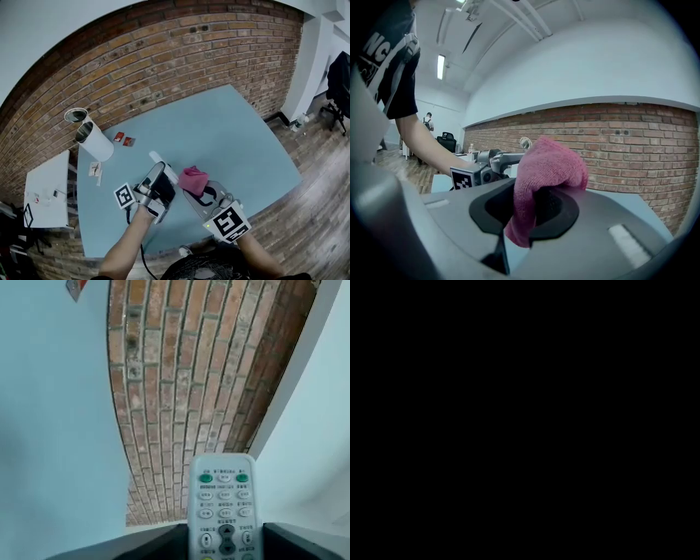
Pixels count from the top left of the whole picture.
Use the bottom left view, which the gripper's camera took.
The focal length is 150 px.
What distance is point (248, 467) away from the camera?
0.084 meters

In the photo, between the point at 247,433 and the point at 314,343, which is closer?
the point at 314,343

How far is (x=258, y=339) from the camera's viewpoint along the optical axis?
0.487 m

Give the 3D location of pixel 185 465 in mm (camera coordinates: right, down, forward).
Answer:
(56, 265, 853)

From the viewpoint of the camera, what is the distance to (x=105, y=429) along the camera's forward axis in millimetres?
525

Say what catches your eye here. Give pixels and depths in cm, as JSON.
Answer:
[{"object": "white remote control", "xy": [226, 544], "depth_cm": 6.2}]

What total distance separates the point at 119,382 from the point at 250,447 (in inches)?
29.54

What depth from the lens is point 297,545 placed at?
3.3 cm

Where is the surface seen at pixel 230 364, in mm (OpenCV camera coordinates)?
(197, -220, 545)

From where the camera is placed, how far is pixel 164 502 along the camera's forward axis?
1084 mm

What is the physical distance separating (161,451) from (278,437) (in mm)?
596

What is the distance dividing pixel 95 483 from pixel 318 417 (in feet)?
3.213

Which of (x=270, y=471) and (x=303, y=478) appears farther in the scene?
(x=303, y=478)

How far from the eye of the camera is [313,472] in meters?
0.900

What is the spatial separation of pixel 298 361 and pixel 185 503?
1.236m

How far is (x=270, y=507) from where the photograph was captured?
1238 mm

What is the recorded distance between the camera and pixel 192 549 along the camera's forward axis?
0.066 metres

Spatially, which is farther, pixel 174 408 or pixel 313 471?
pixel 313 471
